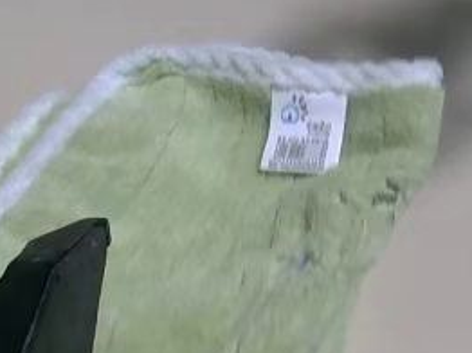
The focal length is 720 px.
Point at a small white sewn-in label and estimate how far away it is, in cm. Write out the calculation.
Location: (307, 121)
Endpoints: (299, 173), (308, 93)
Span in pixels = sqrt((308 - 299)^2 + (173 - 93)^2) = 81 px
Physical span: about 2.8 cm
Distance from the camera = focal length * physical span / span in pixels = 720 * 2.8 / 81 = 24.9 cm
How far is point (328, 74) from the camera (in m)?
0.244
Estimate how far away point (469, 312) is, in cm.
27.9
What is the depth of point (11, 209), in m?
0.233
